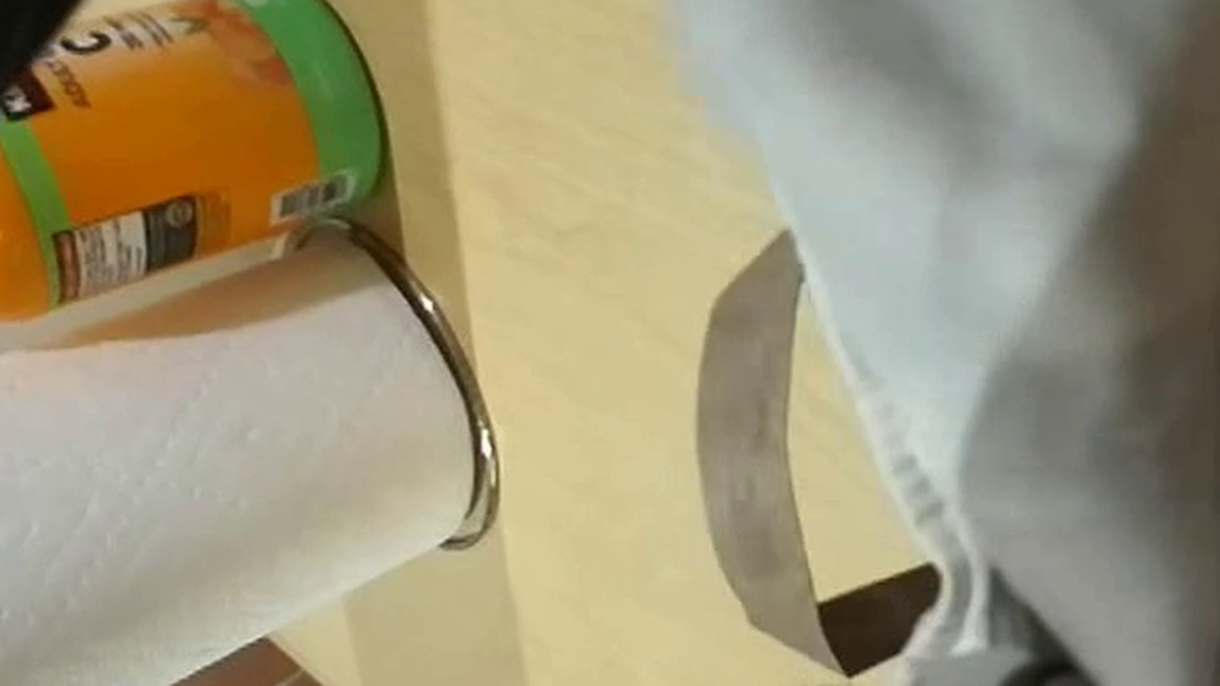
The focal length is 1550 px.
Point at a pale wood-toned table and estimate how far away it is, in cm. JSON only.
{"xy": [556, 294], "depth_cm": 55.1}
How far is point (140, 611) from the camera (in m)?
0.543
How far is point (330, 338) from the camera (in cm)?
59.2
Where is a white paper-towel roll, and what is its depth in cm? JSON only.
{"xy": [30, 513], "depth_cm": 51.5}
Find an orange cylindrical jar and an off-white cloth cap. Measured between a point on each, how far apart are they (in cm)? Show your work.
Orange cylindrical jar: pixel (186, 155), depth ≈ 53.2 cm
Off-white cloth cap: pixel (1147, 169), depth ≈ 12.1 cm
Gap across the image ≈ 25.8 cm
Depth gap = 53.2 - 12.1 = 41.1 cm
Total distance = √(gap across the image² + depth gap²) = √(25.8² + 41.1²) = 48.5 cm
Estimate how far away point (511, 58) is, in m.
0.510
